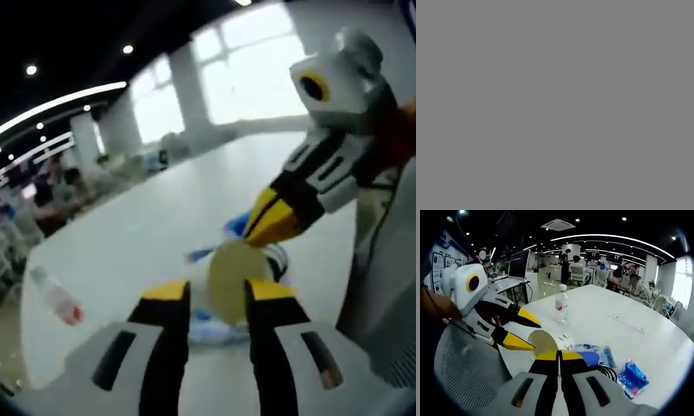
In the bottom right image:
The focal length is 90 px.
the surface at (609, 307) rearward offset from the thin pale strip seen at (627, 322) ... 7 inches
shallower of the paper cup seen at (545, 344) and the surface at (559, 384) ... the paper cup seen at (545, 344)
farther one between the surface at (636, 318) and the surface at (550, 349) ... the surface at (636, 318)
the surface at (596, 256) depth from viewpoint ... 114 inches
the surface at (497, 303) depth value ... 5 inches
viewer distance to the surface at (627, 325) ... 16 inches
